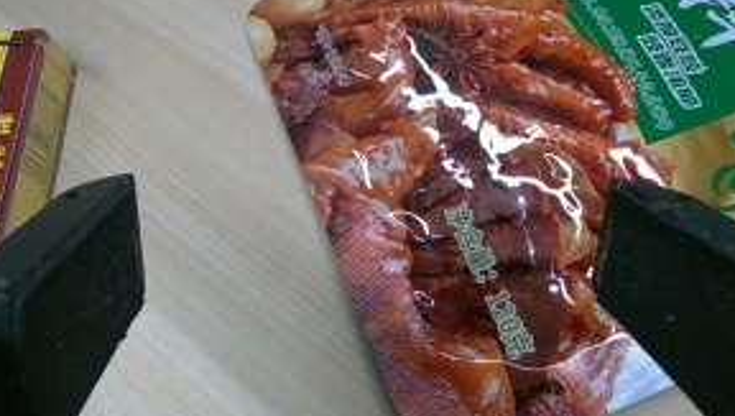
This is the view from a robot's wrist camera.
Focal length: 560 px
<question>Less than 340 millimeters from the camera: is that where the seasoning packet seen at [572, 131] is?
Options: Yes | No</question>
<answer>Yes</answer>
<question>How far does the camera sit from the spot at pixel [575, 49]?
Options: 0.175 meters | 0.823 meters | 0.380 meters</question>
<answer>0.175 meters</answer>
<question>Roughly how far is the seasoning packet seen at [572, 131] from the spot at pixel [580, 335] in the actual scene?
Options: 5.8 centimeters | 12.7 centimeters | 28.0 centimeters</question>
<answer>5.8 centimeters</answer>
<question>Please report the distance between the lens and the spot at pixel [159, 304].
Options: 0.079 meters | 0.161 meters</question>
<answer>0.161 meters</answer>
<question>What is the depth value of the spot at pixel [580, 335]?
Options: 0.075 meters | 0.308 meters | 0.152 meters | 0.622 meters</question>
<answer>0.152 meters</answer>
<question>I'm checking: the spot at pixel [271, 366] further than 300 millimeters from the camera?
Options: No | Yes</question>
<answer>No</answer>
